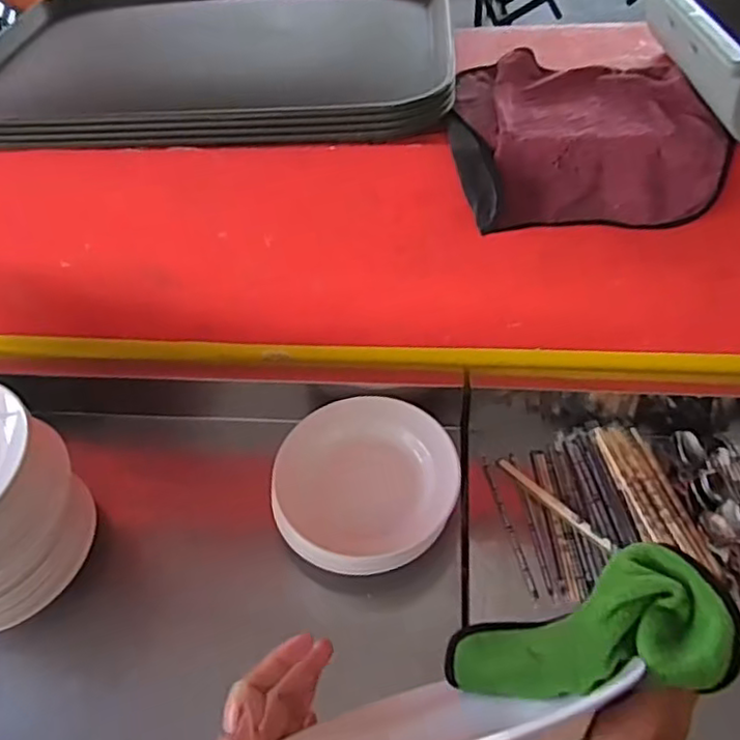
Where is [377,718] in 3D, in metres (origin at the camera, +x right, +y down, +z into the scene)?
(0.005, 0.237, 0.456)

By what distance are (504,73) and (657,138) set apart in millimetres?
180

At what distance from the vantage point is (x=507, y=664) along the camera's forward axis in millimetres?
432

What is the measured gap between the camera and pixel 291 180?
0.703 metres

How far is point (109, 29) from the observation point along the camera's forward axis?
0.786m

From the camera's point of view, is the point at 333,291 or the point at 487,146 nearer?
the point at 487,146

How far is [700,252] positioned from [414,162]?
0.336 metres

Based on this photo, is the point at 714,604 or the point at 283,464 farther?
the point at 283,464

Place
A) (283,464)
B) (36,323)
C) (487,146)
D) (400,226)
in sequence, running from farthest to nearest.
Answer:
1. (36,323)
2. (283,464)
3. (400,226)
4. (487,146)

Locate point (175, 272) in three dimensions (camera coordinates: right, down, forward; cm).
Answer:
(-25.7, -12.9, 85.9)

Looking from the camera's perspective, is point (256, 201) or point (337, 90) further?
point (337, 90)

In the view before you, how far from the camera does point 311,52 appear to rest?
2.788 ft

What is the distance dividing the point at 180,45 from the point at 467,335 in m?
0.522

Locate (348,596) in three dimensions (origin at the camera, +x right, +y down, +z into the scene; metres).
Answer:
(-0.027, 0.285, 0.840)

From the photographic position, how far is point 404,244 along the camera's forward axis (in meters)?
0.753

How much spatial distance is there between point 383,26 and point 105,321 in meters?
0.552

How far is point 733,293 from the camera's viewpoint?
785 mm

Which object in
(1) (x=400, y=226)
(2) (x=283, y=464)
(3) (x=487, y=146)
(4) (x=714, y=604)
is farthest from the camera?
(2) (x=283, y=464)

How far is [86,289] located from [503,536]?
0.638m

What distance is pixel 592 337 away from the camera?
817 mm

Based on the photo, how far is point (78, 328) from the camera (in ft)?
3.067

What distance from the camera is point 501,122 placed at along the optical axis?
0.656 meters

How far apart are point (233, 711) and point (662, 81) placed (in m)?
0.683
